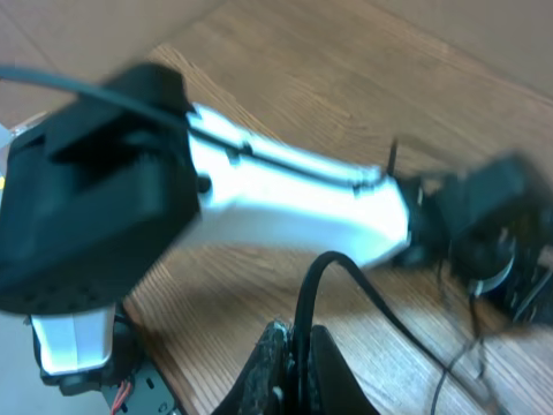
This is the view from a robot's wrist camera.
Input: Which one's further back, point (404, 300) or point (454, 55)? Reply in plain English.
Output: I'd go with point (454, 55).
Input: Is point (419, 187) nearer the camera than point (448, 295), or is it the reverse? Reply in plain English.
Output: point (419, 187)
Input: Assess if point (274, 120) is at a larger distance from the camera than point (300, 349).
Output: yes
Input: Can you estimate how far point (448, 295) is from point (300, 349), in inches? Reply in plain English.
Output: It's about 18.5 inches.
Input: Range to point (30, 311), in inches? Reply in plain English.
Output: 8.2 inches or so.
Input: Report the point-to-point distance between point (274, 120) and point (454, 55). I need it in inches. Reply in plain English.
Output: roughly 14.4 inches
